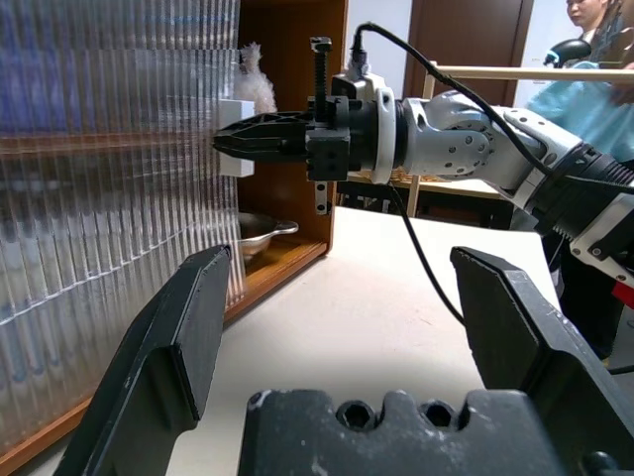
Question: Range to point (182,202), in inches? Format: JSON
Answer: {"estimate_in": 10.6}

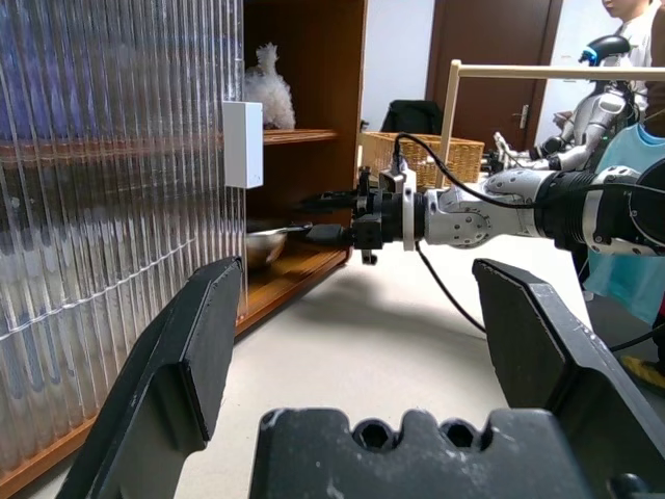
Question: Range to point (23,252), in inches? Format: JSON
Answer: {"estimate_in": 7.2}

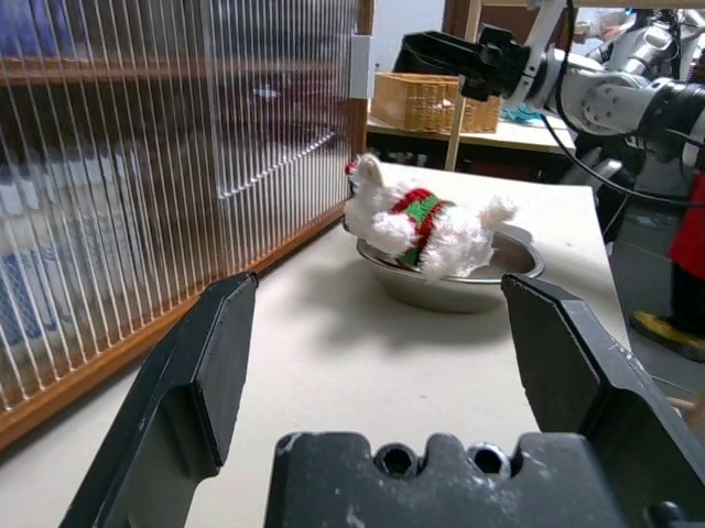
Question: Range to point (216,89), in inches? Format: JSON
Answer: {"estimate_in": 10.8}

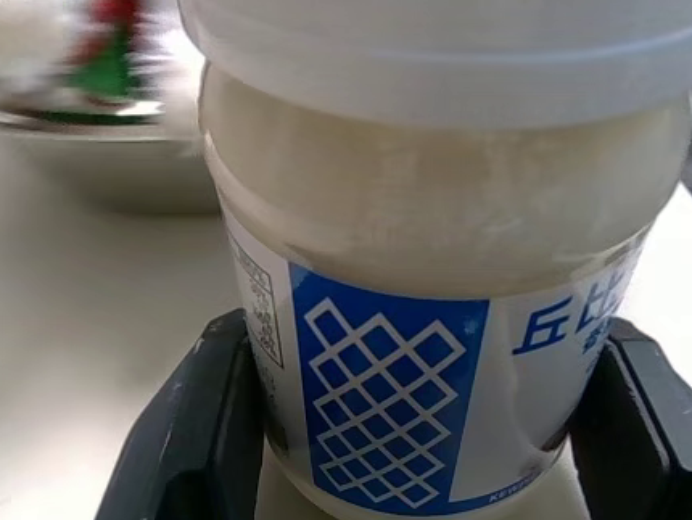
Question: Range to the white bottle at pixel (453,276), in inches? Format: JSON
Answer: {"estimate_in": 2.4}

